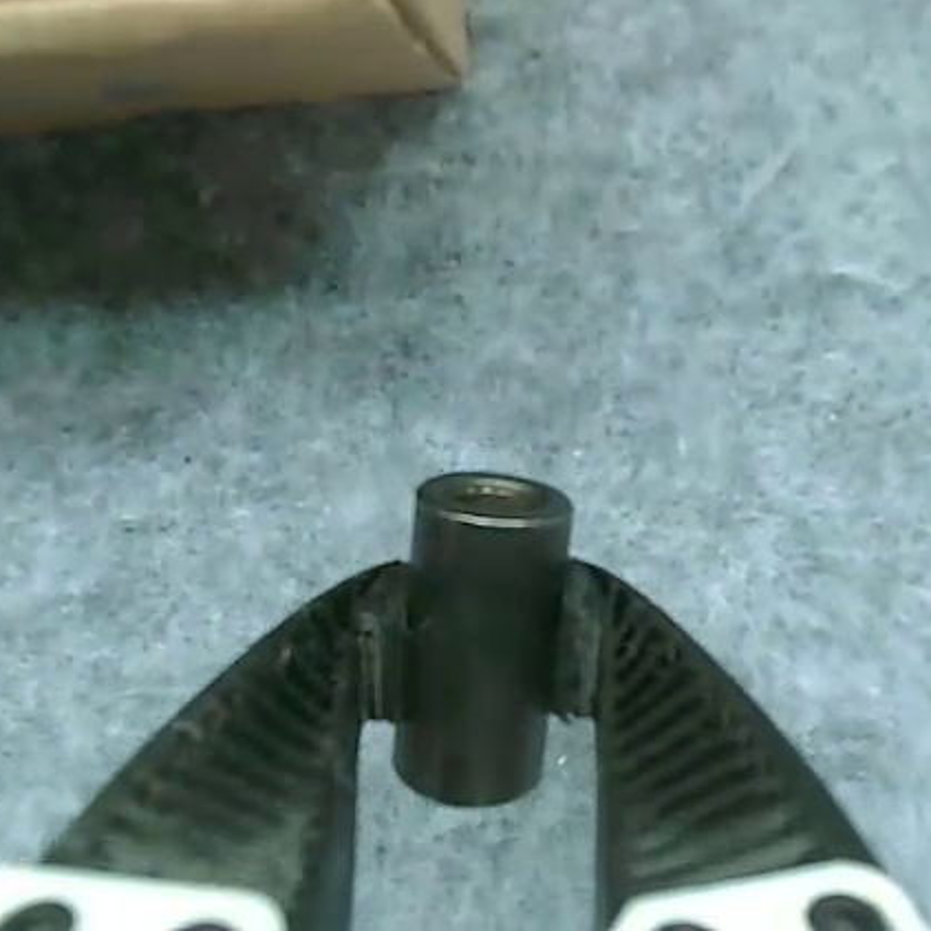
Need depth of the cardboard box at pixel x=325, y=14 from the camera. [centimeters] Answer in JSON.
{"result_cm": 9.6}
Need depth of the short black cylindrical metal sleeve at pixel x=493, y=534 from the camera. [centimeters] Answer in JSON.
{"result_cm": 10.9}
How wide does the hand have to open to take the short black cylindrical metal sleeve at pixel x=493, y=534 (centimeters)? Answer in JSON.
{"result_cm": 1.7}
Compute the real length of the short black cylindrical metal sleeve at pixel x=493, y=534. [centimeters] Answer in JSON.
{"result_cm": 3.9}
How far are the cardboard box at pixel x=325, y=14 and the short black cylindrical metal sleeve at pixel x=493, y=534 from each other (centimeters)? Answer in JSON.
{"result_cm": 5.6}
